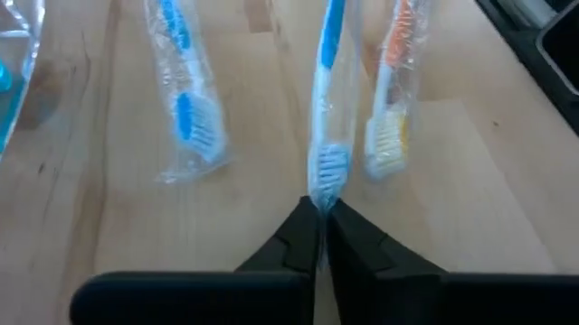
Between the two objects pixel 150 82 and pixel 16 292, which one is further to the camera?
pixel 150 82

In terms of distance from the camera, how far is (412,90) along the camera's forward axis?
0.472 ft

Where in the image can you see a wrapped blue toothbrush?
(327,135)

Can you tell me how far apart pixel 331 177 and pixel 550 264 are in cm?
9.1

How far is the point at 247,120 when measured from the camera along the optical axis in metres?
0.130

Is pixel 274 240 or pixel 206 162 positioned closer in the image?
pixel 274 240

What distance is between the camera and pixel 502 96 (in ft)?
0.497

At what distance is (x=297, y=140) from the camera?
5.03 inches

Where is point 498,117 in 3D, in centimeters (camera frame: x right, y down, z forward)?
(10.3, -2.3, 14.4)

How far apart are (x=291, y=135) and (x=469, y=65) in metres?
0.111

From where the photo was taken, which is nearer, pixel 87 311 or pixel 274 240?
pixel 87 311

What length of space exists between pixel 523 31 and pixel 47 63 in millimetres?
247

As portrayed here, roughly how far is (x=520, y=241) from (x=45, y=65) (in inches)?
8.60

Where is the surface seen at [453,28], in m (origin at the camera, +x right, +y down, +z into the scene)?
(0.098, -0.082, 0.174)

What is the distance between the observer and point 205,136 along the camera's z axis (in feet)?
0.394

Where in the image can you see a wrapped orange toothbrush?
(390, 107)

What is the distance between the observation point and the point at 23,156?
11.1cm

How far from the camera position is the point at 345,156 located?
0.112 metres

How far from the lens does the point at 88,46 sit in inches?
5.62
